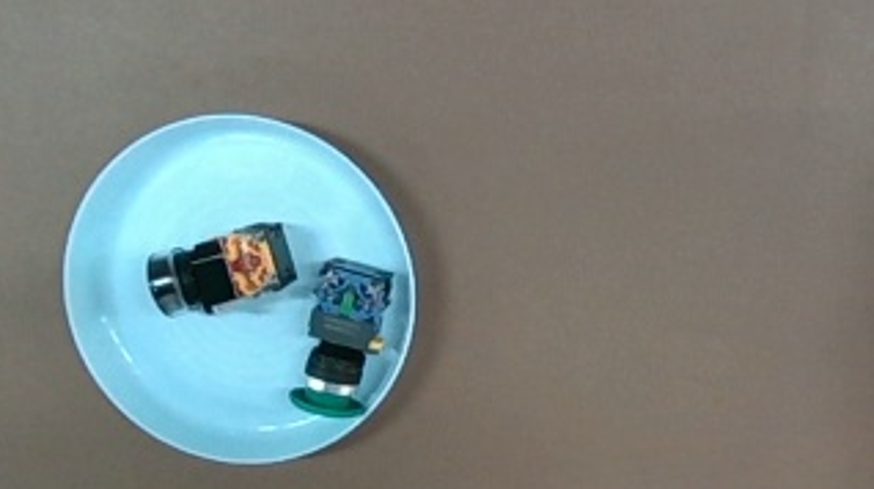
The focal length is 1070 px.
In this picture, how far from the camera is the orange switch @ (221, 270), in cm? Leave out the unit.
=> 53.9
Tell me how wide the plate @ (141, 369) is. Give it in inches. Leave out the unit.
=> 7.3
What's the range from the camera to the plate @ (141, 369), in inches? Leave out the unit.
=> 22.7
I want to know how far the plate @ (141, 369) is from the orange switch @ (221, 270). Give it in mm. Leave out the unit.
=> 87
